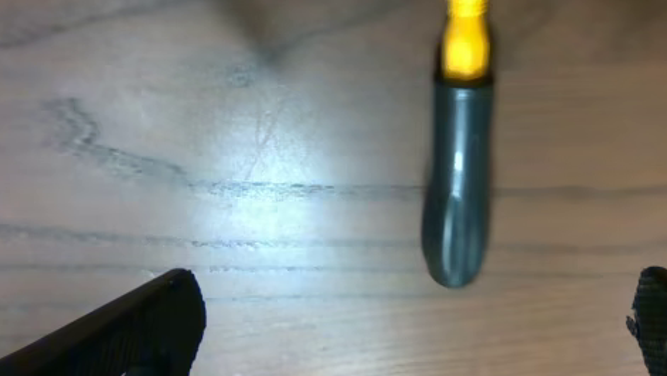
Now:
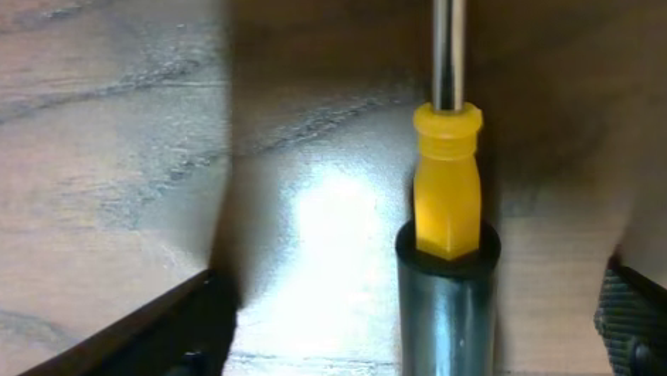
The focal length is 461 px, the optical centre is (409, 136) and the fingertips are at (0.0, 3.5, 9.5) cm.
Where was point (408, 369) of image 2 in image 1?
[434, 154]
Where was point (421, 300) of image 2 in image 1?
[447, 106]
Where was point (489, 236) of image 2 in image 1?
[488, 70]
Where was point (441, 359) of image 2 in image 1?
[459, 147]
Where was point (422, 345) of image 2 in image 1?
[446, 137]
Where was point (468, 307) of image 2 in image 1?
[480, 109]
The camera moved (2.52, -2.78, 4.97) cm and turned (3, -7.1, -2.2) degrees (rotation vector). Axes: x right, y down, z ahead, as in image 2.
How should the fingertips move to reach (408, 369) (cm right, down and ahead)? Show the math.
Same point in image 1: (434, 154)
Lens distortion: small
With the camera's turn undone = (434, 154) rotated by (-3, 7.1, 2.2) degrees = (491, 181)
Parallax in y = 181 − 369 = -188 px
Pixels from centre = 181 − 136 = 45 px
Depth = (focal length × move down − pixels from centre × move ahead) ÷ parallax = (461 × (-2.78) − 45 × 4.97) ÷ (-188) = (-1281.58 − 223.65) ÷ (-188) = -1505.23 ÷ (-188) = 8.0 cm
Right of the camera = (x − centre x) × depth ÷ focal length = (408 − 409) × 8.0 ÷ 461 = 0.0 cm
Down from the camera = (y − centre y) × depth ÷ focal length = (369 − 136) × 8.0 ÷ 461 = 4.0 cm
From the fingertips = (right, down, depth) − fingertips = (0.0, 4.0, 8.0) − (0.0, 3.5, 9.5) = (0.0, 0.5, -1.5) cm
Would the fingertips close on that exact spot? yes
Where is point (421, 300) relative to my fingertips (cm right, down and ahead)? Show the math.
Same point in image 1: (447, 106)
Lens distortion: small
With the camera's turn undone = (447, 106) rotated by (-3, 7.1, 2.2) degrees = (506, 132)
Parallax in y = 132 − 300 = -168 px
Pixels from centre = 132 − 136 = -4 px
Depth = (focal length × move down − pixels from centre × move ahead) ÷ parallax = (461 × (-2.78) − (-4) × 4.97) ÷ (-168) = (-1281.58 − (-19.88)) ÷ (-168) = -1261.7 ÷ (-168) = 7.5 cm
Right of the camera = (x − centre x) × depth ÷ focal length = (421 − 409) × 7.5 ÷ 461 = 0.2 cm
Down from the camera = (y − centre y) × depth ÷ focal length = (300 − 136) × 7.5 ÷ 461 = 2.7 cm
From the fingertips = (right, down, depth) − fingertips = (0.2, 2.7, 7.5) − (0.0, 3.5, 9.5) = (0.2, -0.8, -2.0) cm
Would the fingertips close on that exact spot? maybe
